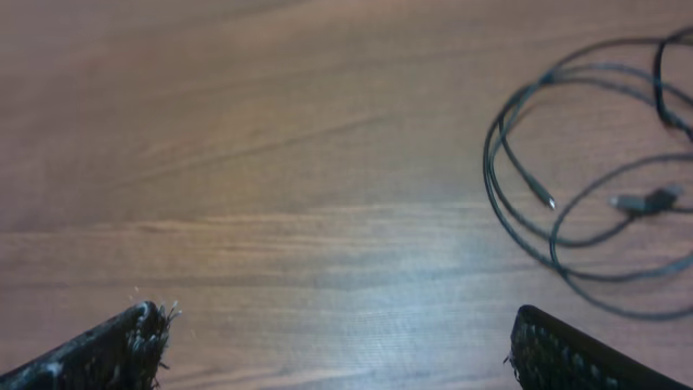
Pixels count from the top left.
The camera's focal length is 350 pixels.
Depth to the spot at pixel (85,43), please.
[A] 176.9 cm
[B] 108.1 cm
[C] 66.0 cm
[C]
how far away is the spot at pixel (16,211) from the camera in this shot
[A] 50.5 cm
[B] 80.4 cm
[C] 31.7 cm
[A]
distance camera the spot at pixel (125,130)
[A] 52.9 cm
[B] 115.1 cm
[A]
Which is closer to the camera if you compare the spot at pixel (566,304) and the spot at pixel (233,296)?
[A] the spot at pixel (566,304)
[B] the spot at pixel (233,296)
[A]
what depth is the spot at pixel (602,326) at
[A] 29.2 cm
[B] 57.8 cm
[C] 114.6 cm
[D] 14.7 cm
[A]
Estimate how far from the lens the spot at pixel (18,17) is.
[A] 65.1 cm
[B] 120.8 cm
[A]
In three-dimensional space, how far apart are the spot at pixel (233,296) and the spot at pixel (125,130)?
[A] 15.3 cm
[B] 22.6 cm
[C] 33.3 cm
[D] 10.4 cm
[C]
